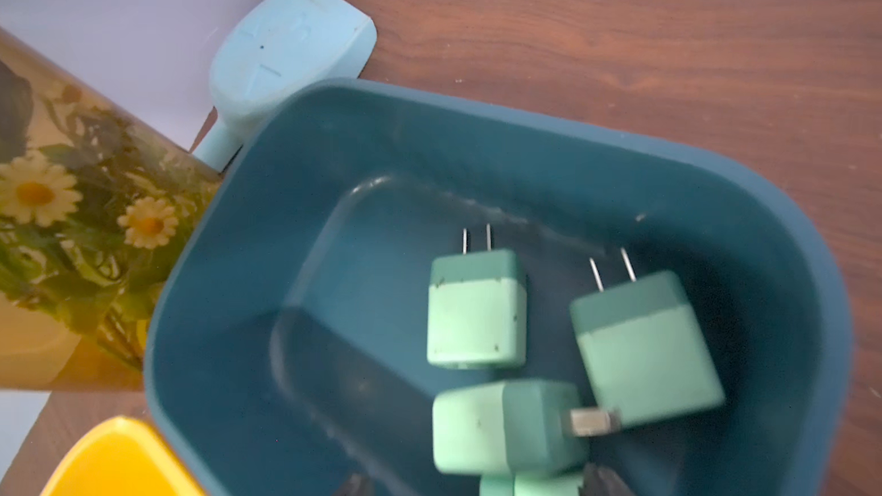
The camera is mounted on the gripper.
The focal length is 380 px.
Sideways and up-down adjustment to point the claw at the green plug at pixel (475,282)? right: 0.4cm; up: 0.7cm
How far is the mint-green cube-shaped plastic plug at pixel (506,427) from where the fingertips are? 4.0cm
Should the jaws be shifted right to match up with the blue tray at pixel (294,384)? no
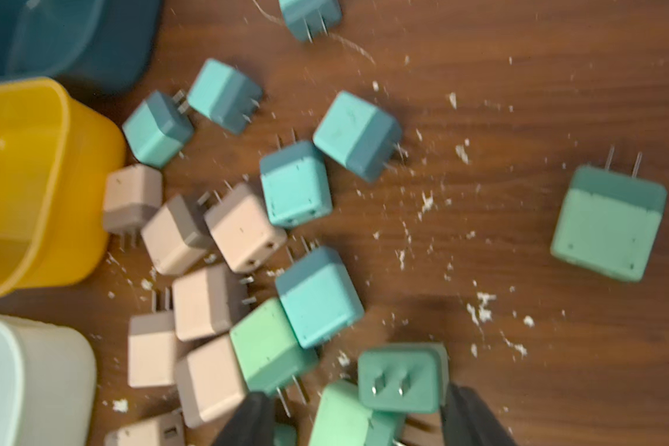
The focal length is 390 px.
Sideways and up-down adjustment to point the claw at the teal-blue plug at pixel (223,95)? left: 10.1cm; up: 0.9cm
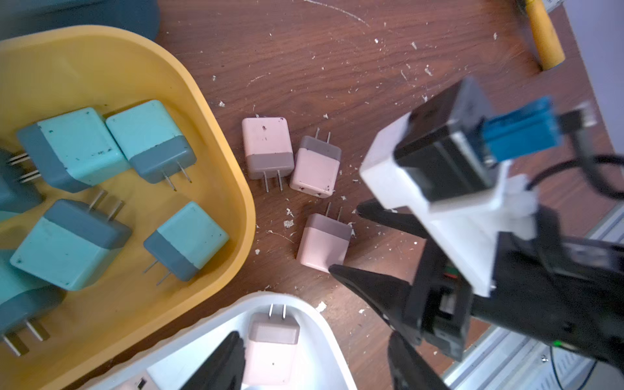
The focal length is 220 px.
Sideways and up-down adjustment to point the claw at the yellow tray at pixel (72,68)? left: 14.6cm; up: 10.1cm
